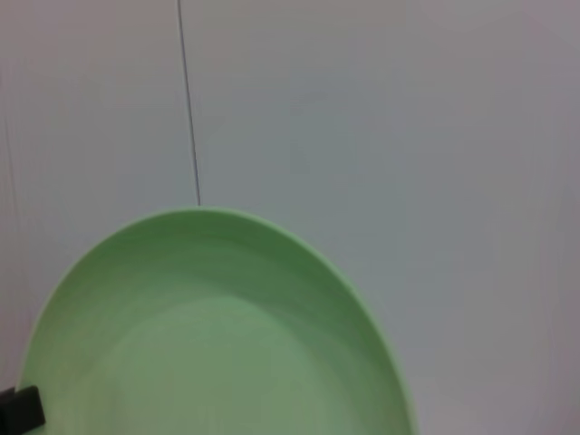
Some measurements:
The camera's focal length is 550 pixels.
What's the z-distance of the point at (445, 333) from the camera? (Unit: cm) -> Somewhere near 39.2 cm.
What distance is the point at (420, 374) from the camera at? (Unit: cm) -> Roughly 40.3 cm.
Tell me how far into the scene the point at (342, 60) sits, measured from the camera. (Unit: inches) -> It's 16.3 in away.
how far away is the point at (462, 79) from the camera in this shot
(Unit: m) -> Approximately 0.372 m.
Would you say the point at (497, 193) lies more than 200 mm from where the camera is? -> yes
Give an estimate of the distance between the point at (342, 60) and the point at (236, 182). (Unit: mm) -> Straight line: 136 mm.
